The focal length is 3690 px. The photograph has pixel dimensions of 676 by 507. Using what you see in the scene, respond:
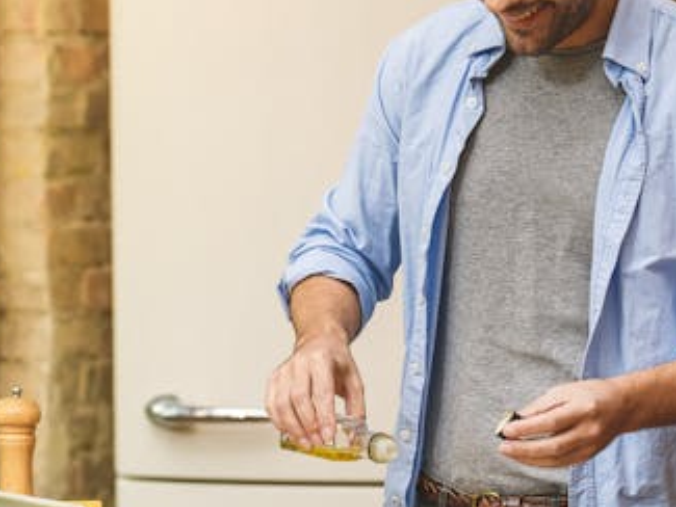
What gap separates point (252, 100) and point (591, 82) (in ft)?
7.62

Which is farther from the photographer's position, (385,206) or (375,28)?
(375,28)

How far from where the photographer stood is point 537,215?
4.57 m

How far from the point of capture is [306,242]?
16.0 ft

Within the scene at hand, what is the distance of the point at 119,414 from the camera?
6993 mm

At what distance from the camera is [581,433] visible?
400 cm

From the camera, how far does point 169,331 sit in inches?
273

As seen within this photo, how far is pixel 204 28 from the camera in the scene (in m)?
6.88

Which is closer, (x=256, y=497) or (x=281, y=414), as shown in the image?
(x=281, y=414)

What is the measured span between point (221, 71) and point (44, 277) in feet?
2.54

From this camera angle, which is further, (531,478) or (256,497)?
(256,497)

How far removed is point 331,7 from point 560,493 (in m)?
2.44

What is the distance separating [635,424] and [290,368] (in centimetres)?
44

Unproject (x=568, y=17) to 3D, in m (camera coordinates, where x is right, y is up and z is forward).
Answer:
(0.28, 0.28, 4.44)

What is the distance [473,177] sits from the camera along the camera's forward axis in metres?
4.64

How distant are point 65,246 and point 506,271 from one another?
3.02 metres

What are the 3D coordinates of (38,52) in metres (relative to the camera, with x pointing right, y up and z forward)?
(-0.60, 0.40, 7.43)

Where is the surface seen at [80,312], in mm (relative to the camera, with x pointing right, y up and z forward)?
(-527, -121, 7537)

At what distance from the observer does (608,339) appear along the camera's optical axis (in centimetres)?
448

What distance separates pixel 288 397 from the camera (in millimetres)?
4305

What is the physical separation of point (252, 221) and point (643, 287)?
8.11 feet

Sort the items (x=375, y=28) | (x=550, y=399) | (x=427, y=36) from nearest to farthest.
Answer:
(x=550, y=399)
(x=427, y=36)
(x=375, y=28)

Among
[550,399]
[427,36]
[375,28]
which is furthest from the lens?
[375,28]
